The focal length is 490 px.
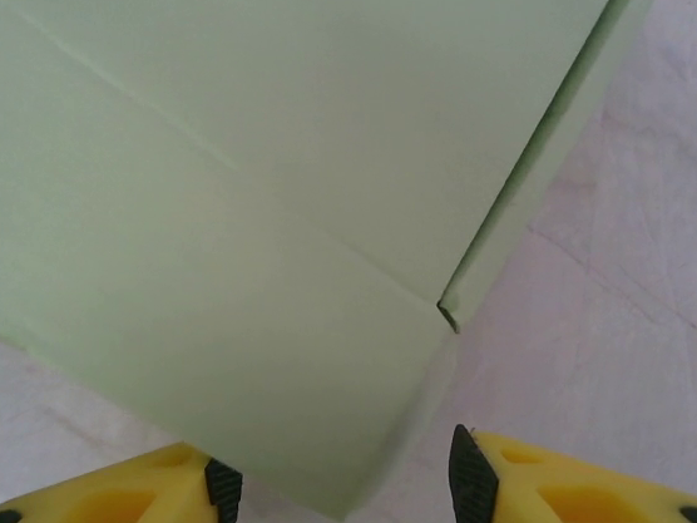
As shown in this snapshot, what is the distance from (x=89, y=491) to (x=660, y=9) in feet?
0.65

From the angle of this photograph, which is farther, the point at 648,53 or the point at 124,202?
the point at 648,53

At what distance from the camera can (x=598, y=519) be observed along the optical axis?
0.07m

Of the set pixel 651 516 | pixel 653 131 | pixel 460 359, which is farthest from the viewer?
pixel 653 131

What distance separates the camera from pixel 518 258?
0.14m

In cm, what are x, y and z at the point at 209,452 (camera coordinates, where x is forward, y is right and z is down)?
(7.2, -2.1, 2.8)

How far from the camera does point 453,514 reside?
0.432 ft

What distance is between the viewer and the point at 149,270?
7.1 centimetres

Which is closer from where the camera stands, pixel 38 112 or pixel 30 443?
pixel 38 112

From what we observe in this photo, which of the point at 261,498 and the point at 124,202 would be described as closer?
the point at 124,202

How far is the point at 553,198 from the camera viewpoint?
145 millimetres

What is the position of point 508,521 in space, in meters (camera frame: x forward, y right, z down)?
(0.066, 0.022, 0.035)

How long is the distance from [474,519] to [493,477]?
14 mm

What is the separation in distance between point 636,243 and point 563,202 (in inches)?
1.15

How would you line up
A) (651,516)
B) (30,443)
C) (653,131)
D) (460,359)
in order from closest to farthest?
(651,516), (30,443), (460,359), (653,131)

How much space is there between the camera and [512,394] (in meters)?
0.14

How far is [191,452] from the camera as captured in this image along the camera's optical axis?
79 millimetres

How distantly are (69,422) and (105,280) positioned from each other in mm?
56

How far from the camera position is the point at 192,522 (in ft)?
0.23

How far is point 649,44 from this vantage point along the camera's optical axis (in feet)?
0.52

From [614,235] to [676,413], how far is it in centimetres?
6.0

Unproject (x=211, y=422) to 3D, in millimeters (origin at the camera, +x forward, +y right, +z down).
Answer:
(72, -20, 24)
